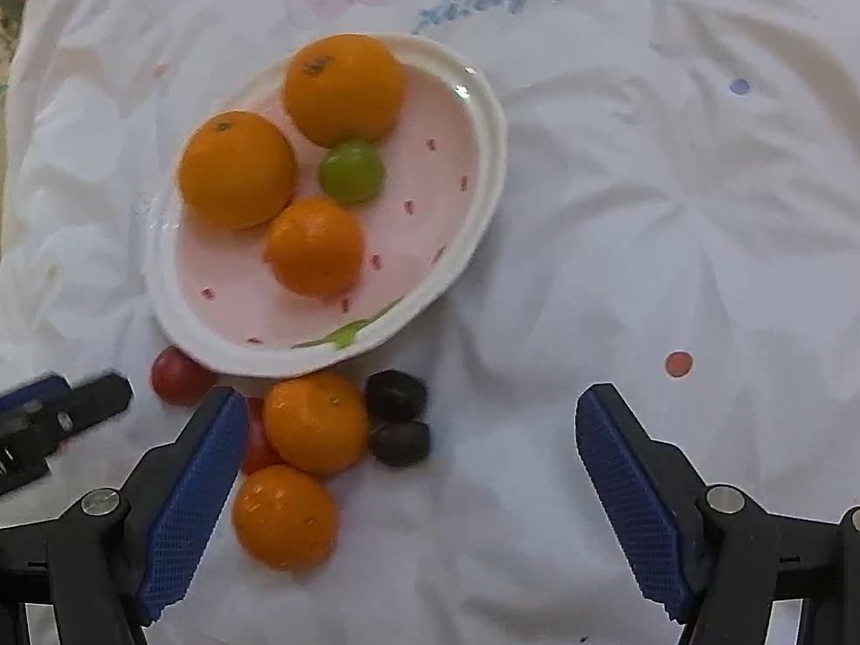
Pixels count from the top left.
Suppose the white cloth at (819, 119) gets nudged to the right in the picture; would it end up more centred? no
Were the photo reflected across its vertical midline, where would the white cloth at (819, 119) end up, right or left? left
